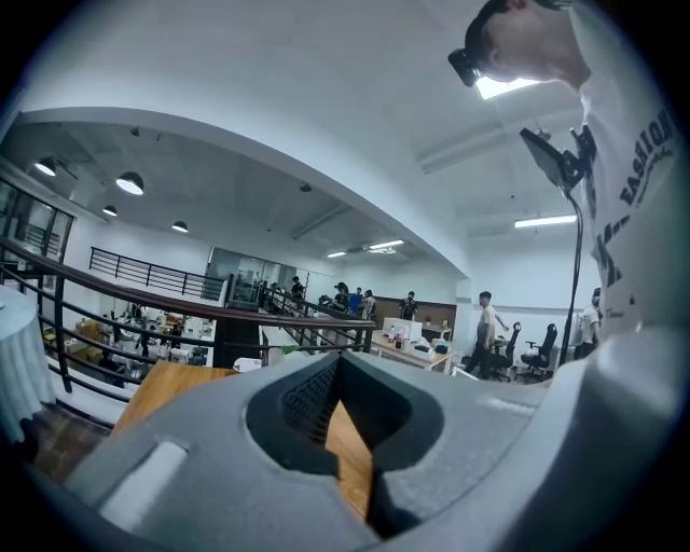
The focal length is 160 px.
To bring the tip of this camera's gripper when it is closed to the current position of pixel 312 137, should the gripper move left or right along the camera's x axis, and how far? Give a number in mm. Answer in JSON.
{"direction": "left", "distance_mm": 277}

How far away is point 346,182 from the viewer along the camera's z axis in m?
1.338

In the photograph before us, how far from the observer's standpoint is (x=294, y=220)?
5.174 m

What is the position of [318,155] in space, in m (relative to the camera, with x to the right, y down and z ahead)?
(-0.206, -1.004, 1.183)

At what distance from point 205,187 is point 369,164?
4740mm

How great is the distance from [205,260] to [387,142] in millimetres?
6343

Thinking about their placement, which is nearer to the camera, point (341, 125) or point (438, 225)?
point (341, 125)

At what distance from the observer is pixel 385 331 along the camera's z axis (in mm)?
2144

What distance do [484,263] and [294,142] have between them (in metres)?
4.732

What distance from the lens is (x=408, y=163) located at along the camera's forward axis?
2.053 metres

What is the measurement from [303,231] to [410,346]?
4981mm

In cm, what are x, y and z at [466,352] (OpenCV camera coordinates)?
(308.0, 193.1, 328.1)

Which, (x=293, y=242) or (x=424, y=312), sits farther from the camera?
(x=293, y=242)

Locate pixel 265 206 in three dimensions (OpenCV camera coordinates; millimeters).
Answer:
(-2340, -2080, 4453)

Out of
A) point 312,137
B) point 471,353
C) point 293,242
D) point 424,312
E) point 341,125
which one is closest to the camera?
point 312,137

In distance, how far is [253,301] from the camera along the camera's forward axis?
18.770ft

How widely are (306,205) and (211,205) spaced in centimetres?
347.7

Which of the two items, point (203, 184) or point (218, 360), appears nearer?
point (218, 360)

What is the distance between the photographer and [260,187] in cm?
355.1

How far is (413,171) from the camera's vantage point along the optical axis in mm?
2130

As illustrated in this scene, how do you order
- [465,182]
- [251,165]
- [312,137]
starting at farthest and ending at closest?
[251,165] > [465,182] > [312,137]

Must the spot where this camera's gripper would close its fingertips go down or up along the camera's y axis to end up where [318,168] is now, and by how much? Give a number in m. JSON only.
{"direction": "up", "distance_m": 0.914}

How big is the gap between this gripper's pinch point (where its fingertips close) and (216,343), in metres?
1.130

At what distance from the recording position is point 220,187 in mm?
3497

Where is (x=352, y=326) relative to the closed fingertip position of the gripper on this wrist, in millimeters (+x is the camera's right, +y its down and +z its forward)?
(74, 416, 1341)

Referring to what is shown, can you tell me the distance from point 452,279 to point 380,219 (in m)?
3.599

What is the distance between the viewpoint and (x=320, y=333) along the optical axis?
2625 mm
